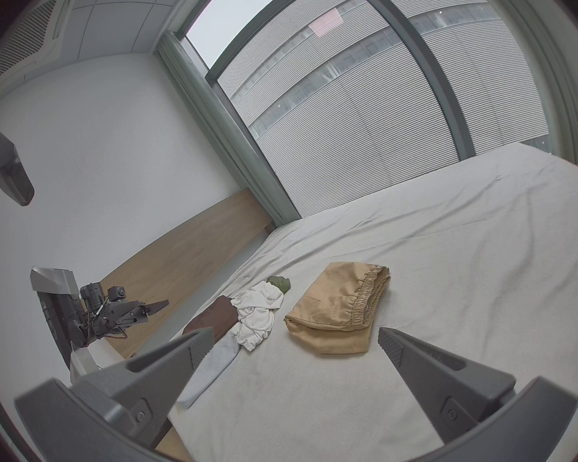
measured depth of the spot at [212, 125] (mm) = 1336
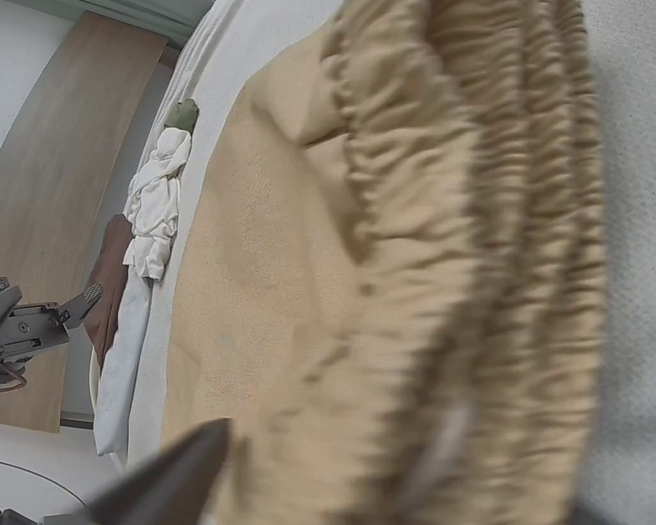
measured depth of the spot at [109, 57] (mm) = 981
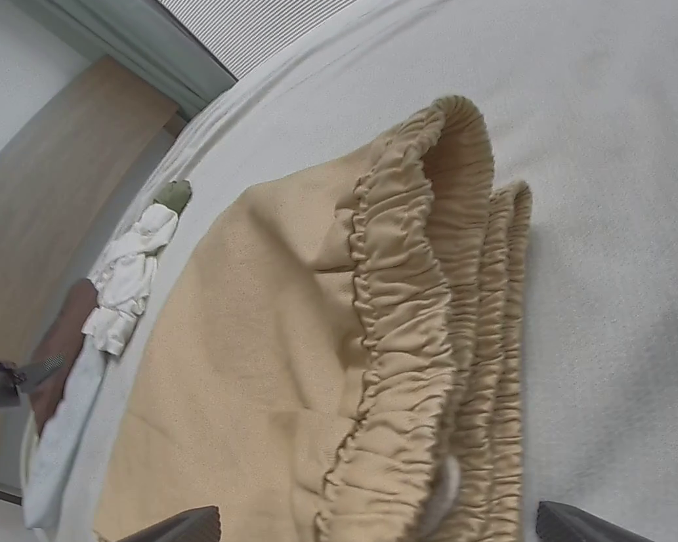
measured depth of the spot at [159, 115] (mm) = 1260
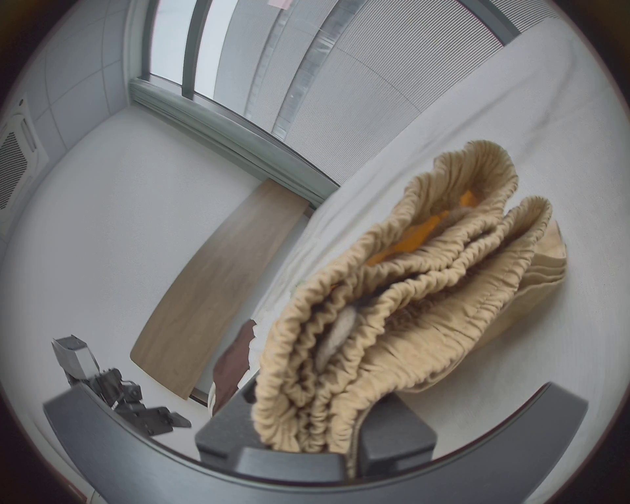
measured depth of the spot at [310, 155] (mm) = 1086
